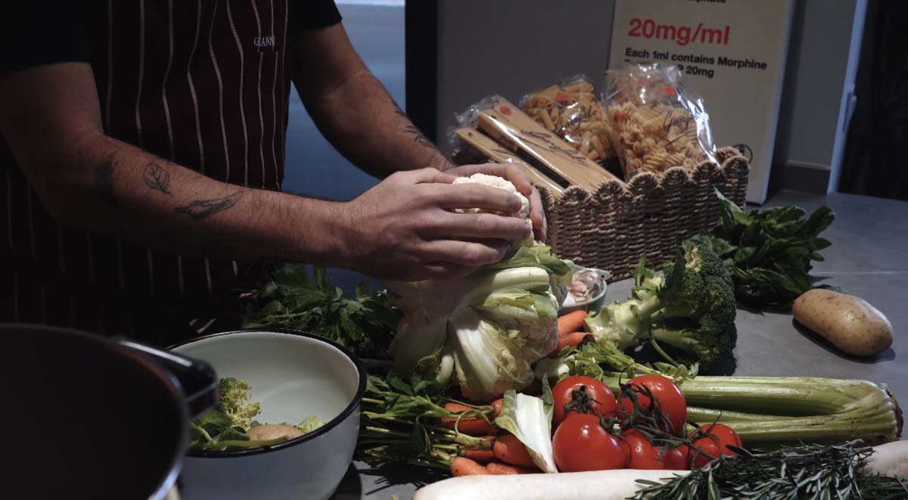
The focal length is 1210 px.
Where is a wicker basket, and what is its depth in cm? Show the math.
Position in the image: (642, 213)
Edge pixels: (549, 242), (745, 181)
Span in pixels = sqrt((745 - 549)^2 + (242 - 181)^2) = 205 px
Actual span ≈ 29.4 cm
Depth = focal length * actual span / span in pixels = 1210 * 29.4 / 205 = 173.5 cm
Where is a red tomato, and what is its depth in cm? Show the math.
Position in the image: (586, 445)
Edge pixels: (553, 437), (626, 457)
Span in pixels = sqrt((626 - 553)^2 + (457 - 437)^2) = 76 px
Actual span ≈ 7.3 cm
Depth = focal length * actual span / span in pixels = 1210 * 7.3 / 76 = 116.2 cm
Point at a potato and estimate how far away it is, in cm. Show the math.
Position in the image: (844, 321)
Edge pixels: (795, 299), (891, 342)
Span in pixels = sqrt((891 - 795)^2 + (342 - 299)^2) = 105 px
Actual span ≈ 13.1 cm
Depth = focal length * actual span / span in pixels = 1210 * 13.1 / 105 = 151.0 cm
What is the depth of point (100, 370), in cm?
79.3
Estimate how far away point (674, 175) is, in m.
1.728
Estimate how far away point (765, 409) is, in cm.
131.4
